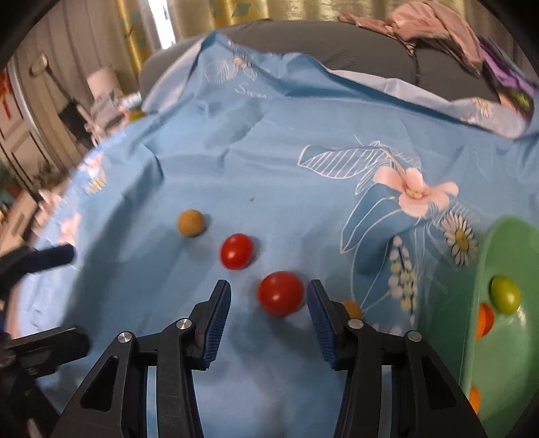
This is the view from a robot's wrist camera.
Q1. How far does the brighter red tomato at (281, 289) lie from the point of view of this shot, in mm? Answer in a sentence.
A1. The depth is 129mm.

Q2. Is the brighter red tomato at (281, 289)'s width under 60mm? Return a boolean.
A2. True

